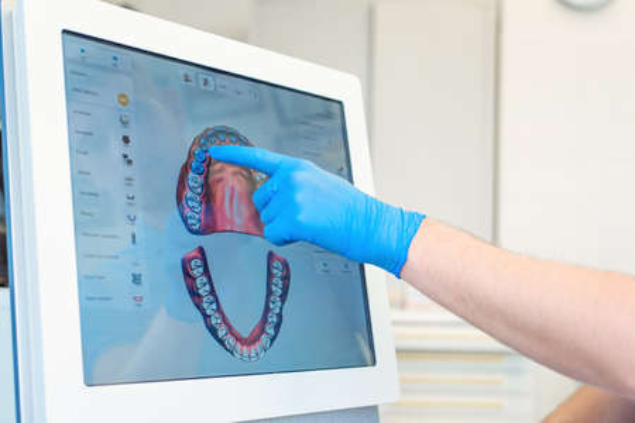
(1) Estimate the distance between the camera and the monitor screen.
Solution: Roughly 880 mm.
(2) Distance between the blue latex glove seen at x=325, y=210 and the monitor screen seen at x=198, y=223 please
Solution: Roughly 121 mm.
(3) What's the range from the camera to the blue latex glove?
Solution: Roughly 919 mm.
